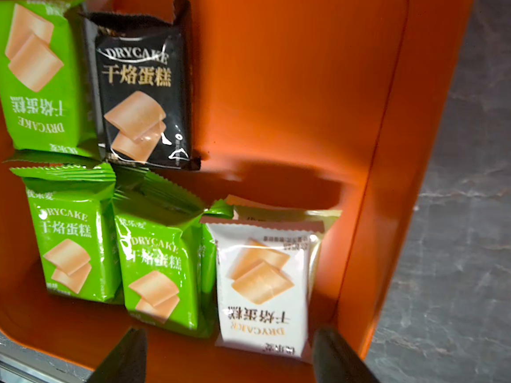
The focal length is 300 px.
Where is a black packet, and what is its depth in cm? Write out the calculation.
Pixel: (136, 44)
Edge pixels: (93, 88), (190, 82)
Size in the image = sqrt((190 - 93)**2 + (88 - 82)**2) = 97 px
Real size ~ 4.6 cm
Depth = focal length * real size / size in the image = 300 * 4.6 / 97 = 14.2 cm
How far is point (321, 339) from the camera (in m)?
0.09
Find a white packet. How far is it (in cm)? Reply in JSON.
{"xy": [263, 250], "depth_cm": 13.8}
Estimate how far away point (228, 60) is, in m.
0.14
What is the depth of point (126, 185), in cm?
16.6
